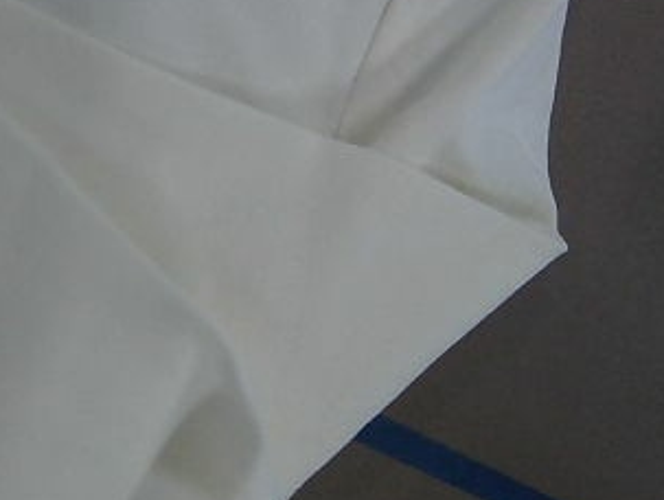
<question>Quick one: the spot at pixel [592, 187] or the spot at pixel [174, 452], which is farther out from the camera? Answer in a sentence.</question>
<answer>It would be the spot at pixel [592, 187].</answer>
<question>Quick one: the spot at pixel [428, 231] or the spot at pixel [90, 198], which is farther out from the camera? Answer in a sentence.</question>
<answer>It would be the spot at pixel [428, 231].</answer>
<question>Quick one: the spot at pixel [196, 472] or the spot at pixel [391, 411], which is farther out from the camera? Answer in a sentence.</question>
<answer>It would be the spot at pixel [391, 411].</answer>
